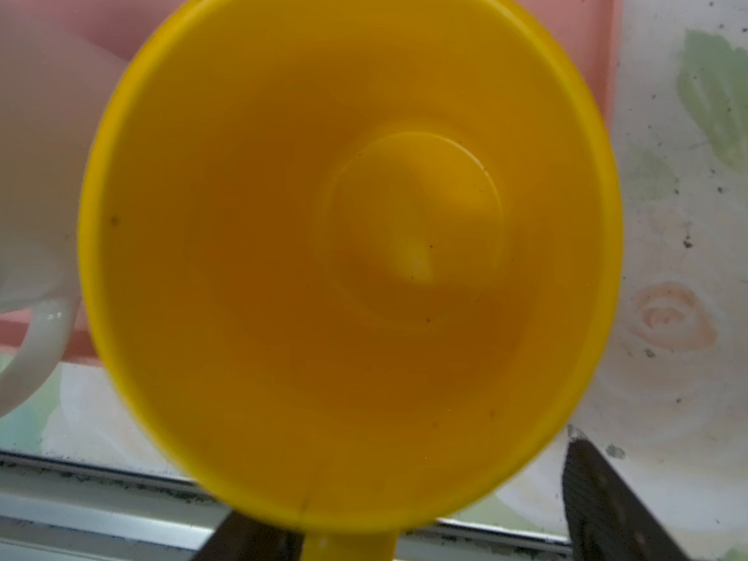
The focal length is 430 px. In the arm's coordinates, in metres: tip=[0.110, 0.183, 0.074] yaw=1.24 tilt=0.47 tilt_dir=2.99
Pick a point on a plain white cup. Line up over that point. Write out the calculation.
Plain white cup: pixel (30, 81)
Spot straight below the gripper: (447, 360)
Error right in the image ~ -0.093 m
Error up in the image ~ 0.081 m
Image right, in the arm's axes = (cos(yaw), sin(yaw)) = (cos(1.24), sin(1.24)) = (0.325, 0.946)
Image up, in the arm's axes = (-sin(yaw), cos(yaw)) = (-0.946, 0.325)
Move = error right * image right + error up * image up = -0.093 * (0.325, 0.946) + 0.081 * (-0.946, 0.325) = (-0.107, -0.062) m
New position = tip + move = (0.110, 0.183) + (-0.107, -0.062) = (0.003, 0.121) m
Length of the move = sqrt((-0.107)**2 + (-0.062)**2) = 0.124 m
Lined up to begin with (within 0.02 m)? 0.124 >= 0.02, so no
